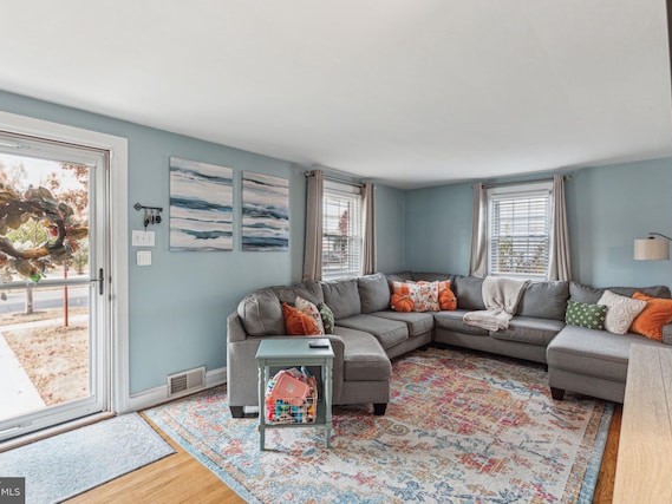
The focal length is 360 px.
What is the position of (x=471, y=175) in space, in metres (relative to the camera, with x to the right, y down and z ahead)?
(1.75, -0.99, 4.78)

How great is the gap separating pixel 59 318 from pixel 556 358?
13.0 ft

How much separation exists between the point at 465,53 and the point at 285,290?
252 centimetres

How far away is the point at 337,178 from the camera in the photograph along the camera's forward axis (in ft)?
15.3

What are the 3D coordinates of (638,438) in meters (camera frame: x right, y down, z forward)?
(0.79, 0.49, 0.98)

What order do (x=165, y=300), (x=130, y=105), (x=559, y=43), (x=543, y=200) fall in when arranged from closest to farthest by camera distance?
(x=559, y=43) < (x=130, y=105) < (x=165, y=300) < (x=543, y=200)

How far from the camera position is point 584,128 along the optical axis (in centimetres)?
296

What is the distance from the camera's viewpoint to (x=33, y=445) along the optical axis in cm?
228

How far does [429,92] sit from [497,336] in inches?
112

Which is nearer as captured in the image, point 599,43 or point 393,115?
point 599,43

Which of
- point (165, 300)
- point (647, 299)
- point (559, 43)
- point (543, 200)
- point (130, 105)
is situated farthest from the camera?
point (543, 200)

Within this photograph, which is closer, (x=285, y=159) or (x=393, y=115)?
(x=393, y=115)

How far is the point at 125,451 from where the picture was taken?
2258mm

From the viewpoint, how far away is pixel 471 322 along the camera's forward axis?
13.8 feet

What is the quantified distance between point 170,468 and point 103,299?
4.50 feet

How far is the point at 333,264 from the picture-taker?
188 inches

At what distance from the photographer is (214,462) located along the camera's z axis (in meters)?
2.18

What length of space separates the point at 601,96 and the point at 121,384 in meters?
3.91

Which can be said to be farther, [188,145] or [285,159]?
[285,159]

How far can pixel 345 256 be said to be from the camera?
496 centimetres

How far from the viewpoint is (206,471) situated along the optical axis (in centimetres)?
209

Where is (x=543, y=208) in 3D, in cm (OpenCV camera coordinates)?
(263, -55, 473)

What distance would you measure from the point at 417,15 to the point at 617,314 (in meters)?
3.49
